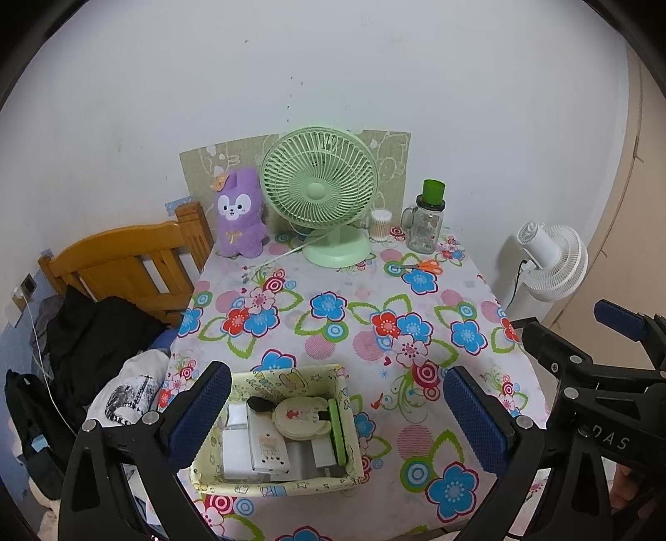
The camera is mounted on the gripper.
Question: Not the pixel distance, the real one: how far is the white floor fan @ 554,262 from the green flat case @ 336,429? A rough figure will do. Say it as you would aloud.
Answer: Thirty-three inches.

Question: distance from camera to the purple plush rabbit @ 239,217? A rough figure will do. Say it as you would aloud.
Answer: Twenty-two inches.

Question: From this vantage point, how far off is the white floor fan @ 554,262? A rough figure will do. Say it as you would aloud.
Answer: Twenty-four inches.

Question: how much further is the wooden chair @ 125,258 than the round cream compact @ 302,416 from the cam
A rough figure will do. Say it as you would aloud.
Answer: Thirteen inches.

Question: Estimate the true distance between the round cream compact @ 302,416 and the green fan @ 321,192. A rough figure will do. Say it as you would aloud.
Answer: Fourteen inches.

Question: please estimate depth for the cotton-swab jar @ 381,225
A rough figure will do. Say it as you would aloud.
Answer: Twenty-five inches.

